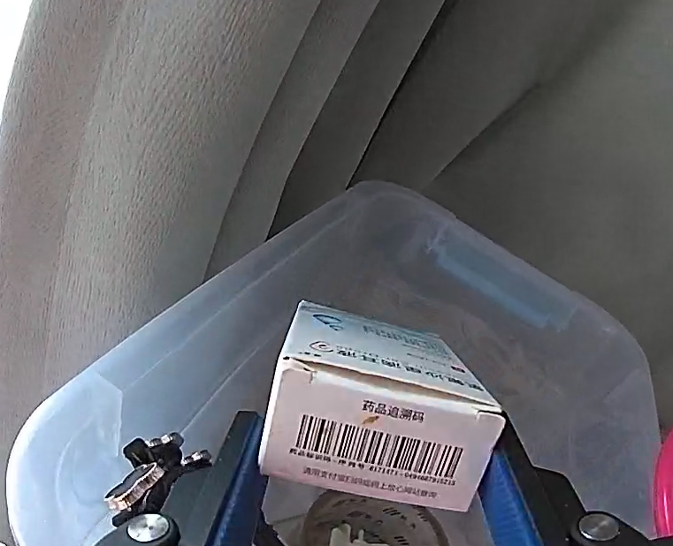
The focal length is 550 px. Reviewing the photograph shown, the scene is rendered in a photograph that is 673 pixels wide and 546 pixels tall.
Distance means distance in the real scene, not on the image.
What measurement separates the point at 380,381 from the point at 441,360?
3.1 cm

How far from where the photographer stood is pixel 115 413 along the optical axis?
0.146 metres

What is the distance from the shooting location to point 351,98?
1.514 ft

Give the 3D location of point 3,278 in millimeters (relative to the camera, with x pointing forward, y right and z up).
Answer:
(193, -136, -2)

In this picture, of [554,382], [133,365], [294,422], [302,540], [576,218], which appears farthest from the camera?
[576,218]

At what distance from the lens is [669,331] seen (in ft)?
1.593

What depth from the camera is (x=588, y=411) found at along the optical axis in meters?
0.307

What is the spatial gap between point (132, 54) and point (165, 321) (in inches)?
3.49

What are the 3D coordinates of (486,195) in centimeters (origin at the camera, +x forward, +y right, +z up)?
(50.6, 14.4, 7.5)

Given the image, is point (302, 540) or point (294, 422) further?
point (302, 540)

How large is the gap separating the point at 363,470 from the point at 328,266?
0.208m

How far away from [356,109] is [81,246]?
0.329 m

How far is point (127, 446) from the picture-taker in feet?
0.465

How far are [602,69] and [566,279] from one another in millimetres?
209

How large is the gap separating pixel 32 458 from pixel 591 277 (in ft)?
1.638

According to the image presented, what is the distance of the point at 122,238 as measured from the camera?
0.191 meters

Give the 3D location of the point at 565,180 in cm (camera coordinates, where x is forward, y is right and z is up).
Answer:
(46.1, 20.8, 8.5)

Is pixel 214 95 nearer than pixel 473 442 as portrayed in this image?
No

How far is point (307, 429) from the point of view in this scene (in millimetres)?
100

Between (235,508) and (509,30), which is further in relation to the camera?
(509,30)

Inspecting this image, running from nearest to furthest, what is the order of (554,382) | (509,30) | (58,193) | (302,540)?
1. (58,193)
2. (302,540)
3. (554,382)
4. (509,30)

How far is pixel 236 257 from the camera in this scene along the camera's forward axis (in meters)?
0.282

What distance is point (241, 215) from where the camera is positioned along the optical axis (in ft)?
0.882
